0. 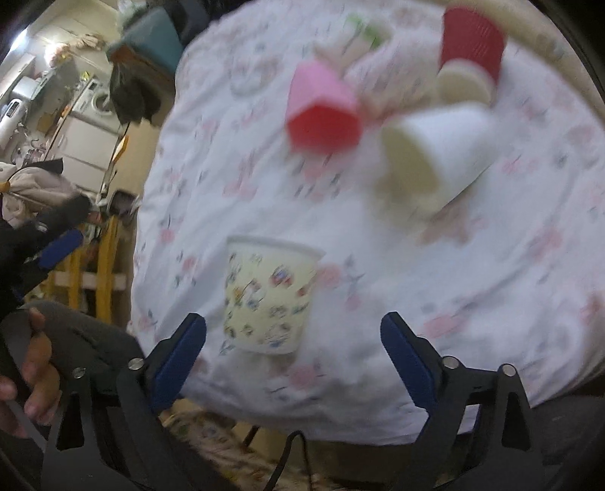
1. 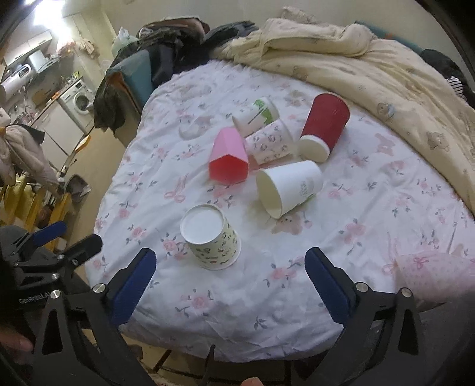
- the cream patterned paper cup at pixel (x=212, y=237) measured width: 55 mm.
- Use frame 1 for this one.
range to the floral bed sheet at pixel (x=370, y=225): 206 mm.
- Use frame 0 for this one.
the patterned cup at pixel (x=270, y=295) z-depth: 134 mm.
